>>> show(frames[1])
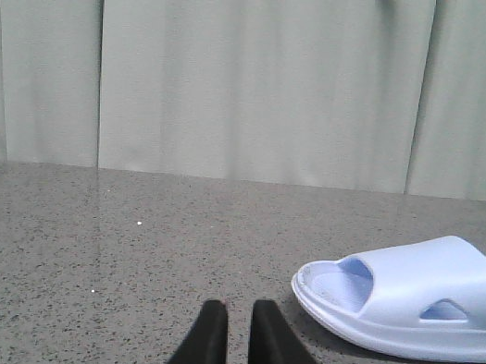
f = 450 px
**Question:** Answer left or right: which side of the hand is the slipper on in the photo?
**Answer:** right

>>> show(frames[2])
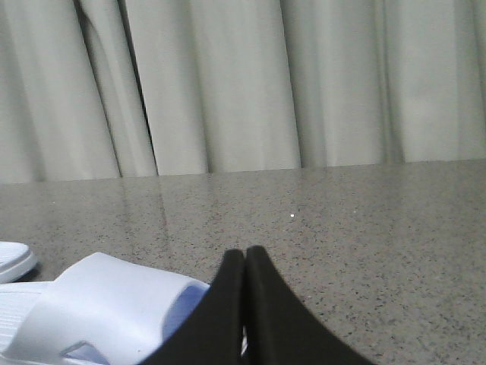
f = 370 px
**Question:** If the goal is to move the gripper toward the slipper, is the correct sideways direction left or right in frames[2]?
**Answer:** left

